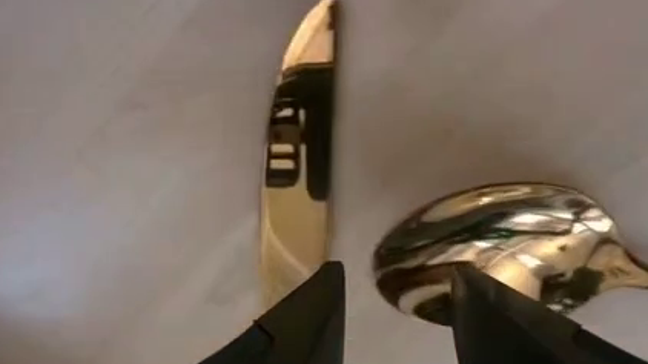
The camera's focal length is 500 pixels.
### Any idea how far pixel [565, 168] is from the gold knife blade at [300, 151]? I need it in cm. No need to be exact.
8 centimetres

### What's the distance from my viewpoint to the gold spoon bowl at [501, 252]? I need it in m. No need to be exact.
0.14 metres

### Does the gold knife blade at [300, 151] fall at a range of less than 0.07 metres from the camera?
Nope

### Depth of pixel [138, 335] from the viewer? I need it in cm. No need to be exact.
18 centimetres

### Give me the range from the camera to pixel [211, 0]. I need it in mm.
139 millimetres

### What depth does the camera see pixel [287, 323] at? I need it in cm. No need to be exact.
7 centimetres

